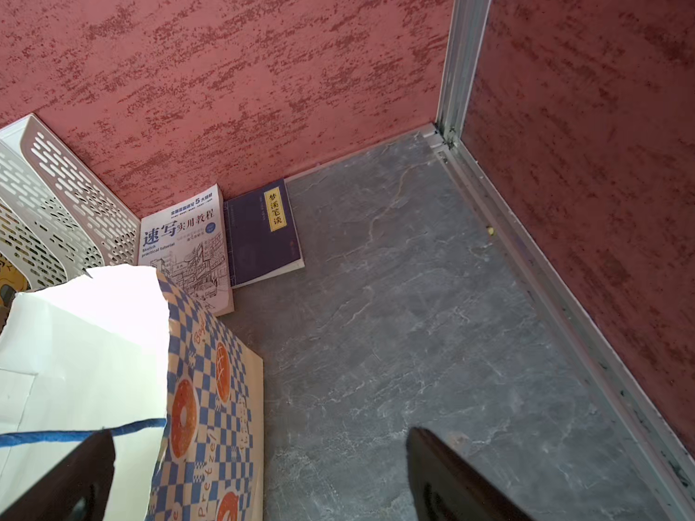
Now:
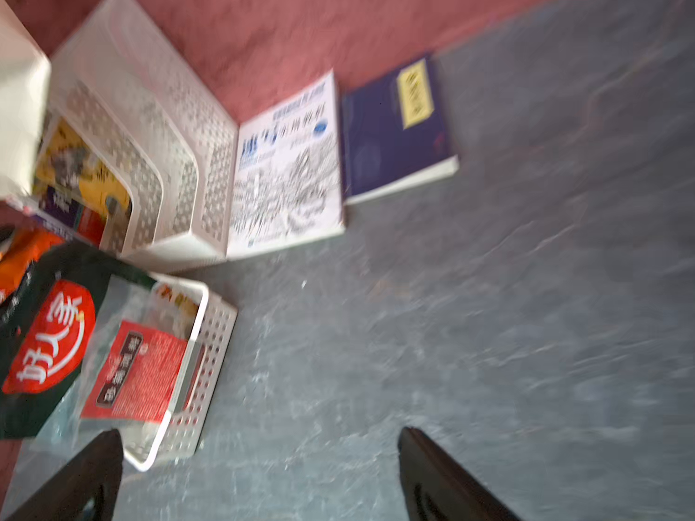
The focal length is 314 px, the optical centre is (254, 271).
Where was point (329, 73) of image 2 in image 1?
[214, 186]
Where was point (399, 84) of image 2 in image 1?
[265, 201]
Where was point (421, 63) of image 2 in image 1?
[277, 188]
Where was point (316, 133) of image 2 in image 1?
[208, 231]
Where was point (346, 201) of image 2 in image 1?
[233, 288]
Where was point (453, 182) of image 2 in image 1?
[303, 274]
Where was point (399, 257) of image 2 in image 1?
[272, 330]
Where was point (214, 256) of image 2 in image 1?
hidden
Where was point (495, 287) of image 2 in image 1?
[332, 348]
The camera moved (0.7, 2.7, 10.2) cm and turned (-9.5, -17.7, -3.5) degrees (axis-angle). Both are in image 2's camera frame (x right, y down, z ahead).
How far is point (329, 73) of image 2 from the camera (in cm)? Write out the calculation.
In image 1: (214, 186)
Lens distortion: small, but non-square pixels can throw off triangulation
Depth ≈ 49.3 cm
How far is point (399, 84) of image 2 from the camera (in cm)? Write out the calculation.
In image 1: (265, 201)
Lens distortion: small, but non-square pixels can throw off triangulation
Depth ≈ 42.9 cm
